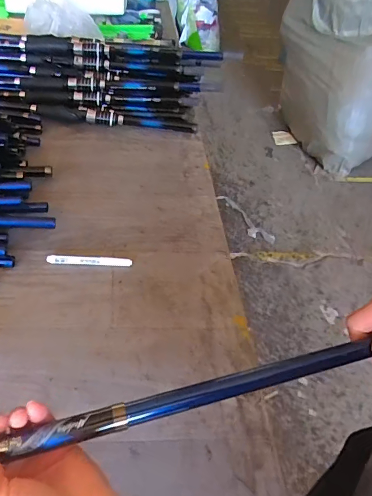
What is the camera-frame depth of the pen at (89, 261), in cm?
56.2
